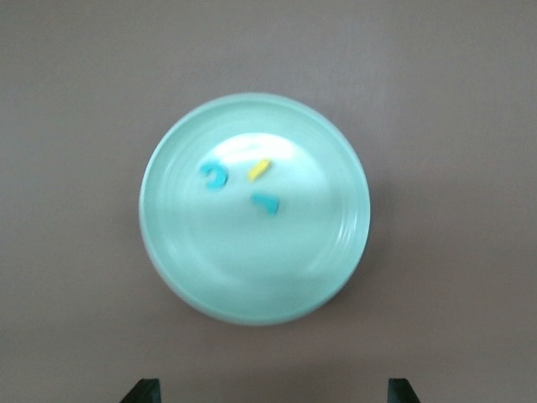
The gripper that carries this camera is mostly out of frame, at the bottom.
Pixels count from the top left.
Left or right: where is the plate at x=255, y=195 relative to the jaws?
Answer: left
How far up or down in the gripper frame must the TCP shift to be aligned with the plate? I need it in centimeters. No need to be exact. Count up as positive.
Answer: 9
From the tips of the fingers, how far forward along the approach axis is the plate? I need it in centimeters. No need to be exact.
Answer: 19
